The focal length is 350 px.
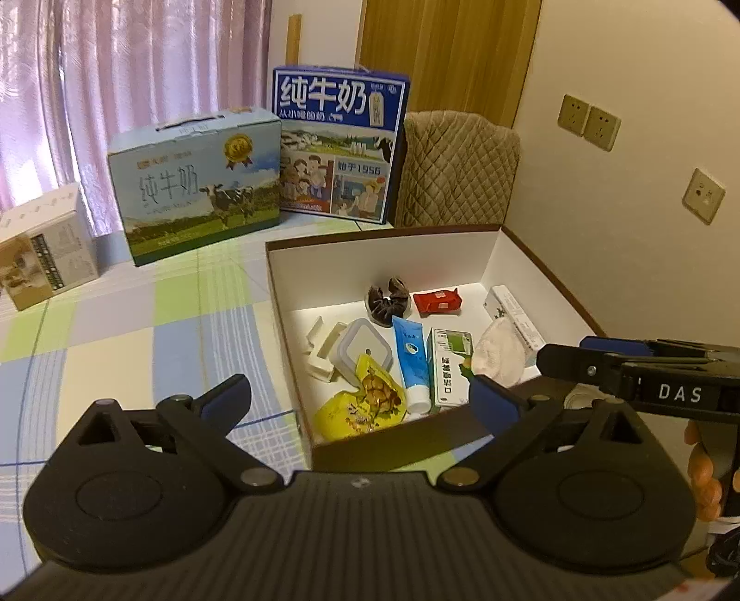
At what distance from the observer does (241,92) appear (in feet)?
3.77

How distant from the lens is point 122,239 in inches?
21.14

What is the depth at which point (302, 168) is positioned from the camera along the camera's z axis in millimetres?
591

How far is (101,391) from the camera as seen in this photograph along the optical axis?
323 millimetres

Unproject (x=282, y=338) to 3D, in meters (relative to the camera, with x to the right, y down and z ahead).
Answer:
(-0.067, 0.038, 0.289)

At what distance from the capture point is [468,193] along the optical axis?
2.745 ft

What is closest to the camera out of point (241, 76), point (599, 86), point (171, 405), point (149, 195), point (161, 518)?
point (161, 518)

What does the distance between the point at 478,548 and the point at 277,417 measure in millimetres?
340

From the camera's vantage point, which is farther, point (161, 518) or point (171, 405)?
point (171, 405)

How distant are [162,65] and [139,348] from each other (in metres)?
1.22

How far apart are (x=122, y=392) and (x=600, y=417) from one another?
44.5 cm

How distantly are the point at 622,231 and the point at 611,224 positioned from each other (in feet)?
0.11

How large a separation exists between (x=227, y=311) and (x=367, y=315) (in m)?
0.19

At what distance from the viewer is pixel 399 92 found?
48.5cm

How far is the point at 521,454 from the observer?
67 mm

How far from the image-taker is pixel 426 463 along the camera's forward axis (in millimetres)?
326

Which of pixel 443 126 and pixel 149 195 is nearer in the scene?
pixel 149 195

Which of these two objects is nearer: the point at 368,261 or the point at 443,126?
the point at 368,261

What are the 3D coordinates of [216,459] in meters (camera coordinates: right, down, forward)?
(-0.031, 0.036, 0.064)

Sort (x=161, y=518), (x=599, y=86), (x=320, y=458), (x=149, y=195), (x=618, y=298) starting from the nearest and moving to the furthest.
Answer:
1. (x=161, y=518)
2. (x=320, y=458)
3. (x=149, y=195)
4. (x=599, y=86)
5. (x=618, y=298)

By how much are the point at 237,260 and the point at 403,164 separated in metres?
0.40

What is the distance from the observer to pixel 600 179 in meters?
0.65

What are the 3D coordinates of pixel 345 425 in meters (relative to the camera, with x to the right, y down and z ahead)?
(-0.016, 0.129, 0.325)
